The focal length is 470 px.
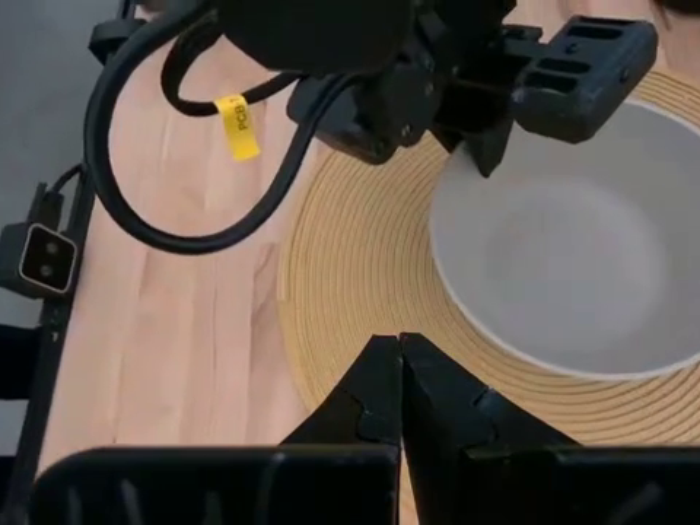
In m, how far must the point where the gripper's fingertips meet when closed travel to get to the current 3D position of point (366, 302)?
0.218

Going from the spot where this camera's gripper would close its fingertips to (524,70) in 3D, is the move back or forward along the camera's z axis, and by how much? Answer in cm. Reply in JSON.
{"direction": "forward", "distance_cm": 8.7}

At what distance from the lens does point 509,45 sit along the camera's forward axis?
0.692 ft

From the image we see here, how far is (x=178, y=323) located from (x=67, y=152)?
1.620 metres

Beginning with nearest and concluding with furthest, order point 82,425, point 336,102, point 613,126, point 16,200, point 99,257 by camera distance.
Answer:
point 336,102
point 613,126
point 82,425
point 99,257
point 16,200

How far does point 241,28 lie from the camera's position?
0.136 meters

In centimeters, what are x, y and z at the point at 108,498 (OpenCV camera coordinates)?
(-1.8, 1.8, 3.6)

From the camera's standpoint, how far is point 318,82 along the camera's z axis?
0.198 meters

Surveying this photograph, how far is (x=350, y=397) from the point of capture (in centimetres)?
7.2

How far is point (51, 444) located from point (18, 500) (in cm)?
3.9

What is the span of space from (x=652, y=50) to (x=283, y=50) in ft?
0.500

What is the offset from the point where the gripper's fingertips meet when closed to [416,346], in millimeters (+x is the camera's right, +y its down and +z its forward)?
(1, -2, -13)

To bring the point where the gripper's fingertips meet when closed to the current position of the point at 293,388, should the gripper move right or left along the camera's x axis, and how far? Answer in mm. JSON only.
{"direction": "left", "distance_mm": 49}

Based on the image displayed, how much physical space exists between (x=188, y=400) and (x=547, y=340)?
0.781 feet

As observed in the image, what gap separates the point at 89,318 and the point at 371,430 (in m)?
0.362

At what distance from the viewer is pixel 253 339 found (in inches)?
13.11

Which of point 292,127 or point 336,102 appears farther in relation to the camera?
point 292,127

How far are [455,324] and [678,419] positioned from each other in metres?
0.138

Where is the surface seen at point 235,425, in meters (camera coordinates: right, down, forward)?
(-0.075, 0.107, 0.313)

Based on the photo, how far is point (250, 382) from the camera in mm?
322

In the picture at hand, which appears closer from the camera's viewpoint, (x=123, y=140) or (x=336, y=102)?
(x=336, y=102)

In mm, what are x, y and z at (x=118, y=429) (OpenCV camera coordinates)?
(-159, 115, 325)

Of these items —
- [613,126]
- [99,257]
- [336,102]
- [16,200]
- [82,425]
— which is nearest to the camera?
[336,102]

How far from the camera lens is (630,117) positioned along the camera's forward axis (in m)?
0.282

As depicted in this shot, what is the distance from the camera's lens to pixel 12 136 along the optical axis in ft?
5.697

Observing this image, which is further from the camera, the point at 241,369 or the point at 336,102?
the point at 241,369

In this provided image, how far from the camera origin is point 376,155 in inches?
8.03
